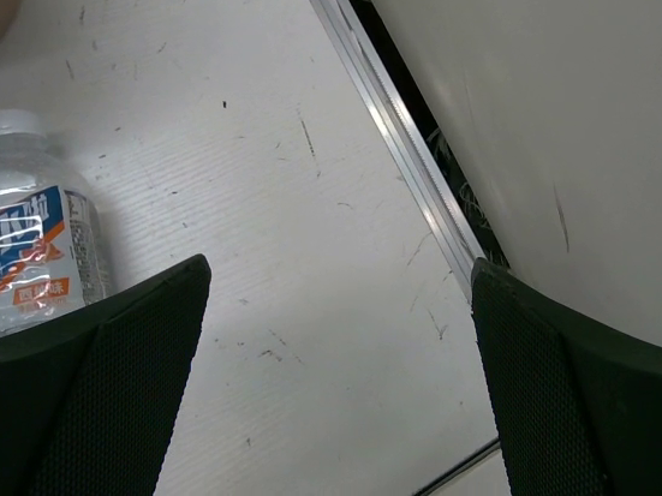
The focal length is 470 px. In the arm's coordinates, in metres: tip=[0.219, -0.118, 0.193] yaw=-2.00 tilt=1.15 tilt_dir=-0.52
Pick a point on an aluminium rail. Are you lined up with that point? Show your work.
Aluminium rail: at (394, 136)
Spot straight below the gripper: (295, 304)
Error right in the picture ≈ 0.074 m
Error up in the picture ≈ 0.135 m
Picture right, in the arm's axes = (cos(yaw), sin(yaw)) = (cos(-2.00), sin(-2.00)) = (-0.416, -0.909)
Picture up, in the arm's axes = (-sin(yaw), cos(yaw)) = (0.909, -0.416)
Move = error right · picture right + error up · picture up = 0.074 · (-0.416, -0.909) + 0.135 · (0.909, -0.416) = (0.092, -0.123) m
Goal = tip + move = (0.219, -0.118) + (0.092, -0.123) = (0.311, -0.241) m
Distance to move = √(0.092² + (-0.123)²) = 0.154 m
Lined up (within 0.02 m)? 0.154 ≥ 0.02, so no
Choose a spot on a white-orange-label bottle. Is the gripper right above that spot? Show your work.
White-orange-label bottle: at (29, 244)
Spot straight below the gripper: (295, 304)
Error right in the picture ≈ -0.143 m
Error up in the picture ≈ 0.022 m
Picture right, in the arm's axes = (cos(yaw), sin(yaw)) = (cos(-2.00), sin(-2.00)) = (-0.416, -0.909)
Picture up, in the arm's axes = (-sin(yaw), cos(yaw)) = (0.909, -0.416)
Move = error right · picture right + error up · picture up = -0.143 · (-0.416, -0.909) + 0.022 · (0.909, -0.416) = (0.079, 0.121) m
Goal = tip + move = (0.219, -0.118) + (0.079, 0.121) = (0.298, 0.003) m
Distance to move = √(0.079² + 0.121²) = 0.145 m
Lined up (within 0.02 m)? 0.145 ≥ 0.02, so no
